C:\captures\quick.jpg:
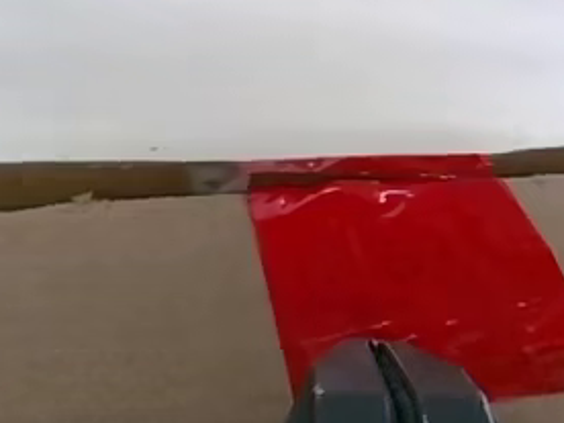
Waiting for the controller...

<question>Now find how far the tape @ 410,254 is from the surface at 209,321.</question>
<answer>33 mm</answer>
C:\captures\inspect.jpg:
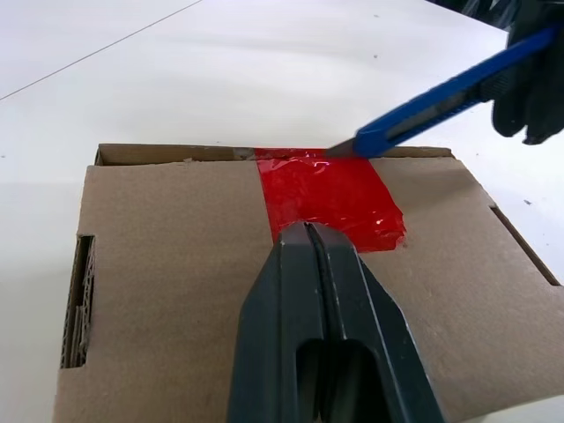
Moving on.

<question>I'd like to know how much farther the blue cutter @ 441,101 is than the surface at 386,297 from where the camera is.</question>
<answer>75 mm</answer>
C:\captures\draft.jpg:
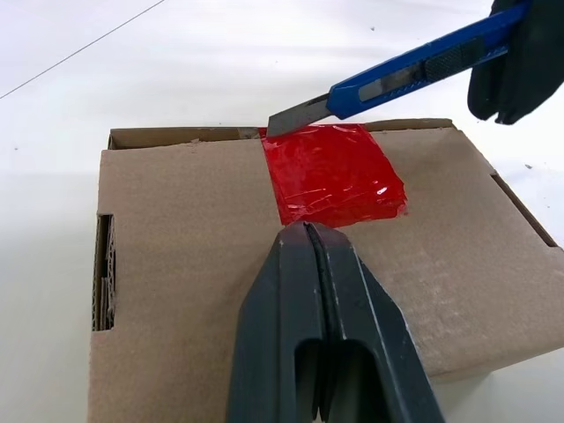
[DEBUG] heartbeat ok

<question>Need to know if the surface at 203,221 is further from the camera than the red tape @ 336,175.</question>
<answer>no</answer>
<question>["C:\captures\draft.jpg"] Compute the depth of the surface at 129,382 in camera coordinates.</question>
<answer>75 mm</answer>
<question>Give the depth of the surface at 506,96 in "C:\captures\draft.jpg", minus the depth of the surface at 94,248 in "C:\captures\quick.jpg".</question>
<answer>21 mm</answer>
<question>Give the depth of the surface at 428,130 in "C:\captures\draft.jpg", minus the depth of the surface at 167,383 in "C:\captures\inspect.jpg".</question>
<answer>72 mm</answer>
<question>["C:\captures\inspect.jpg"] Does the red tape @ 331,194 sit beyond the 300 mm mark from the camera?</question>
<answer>no</answer>
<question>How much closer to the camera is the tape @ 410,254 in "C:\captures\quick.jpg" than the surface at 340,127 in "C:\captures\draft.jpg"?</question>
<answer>20 mm</answer>
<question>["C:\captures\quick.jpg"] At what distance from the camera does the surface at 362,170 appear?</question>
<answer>135 mm</answer>
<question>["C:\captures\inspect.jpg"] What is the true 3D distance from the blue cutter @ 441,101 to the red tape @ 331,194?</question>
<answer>62 mm</answer>
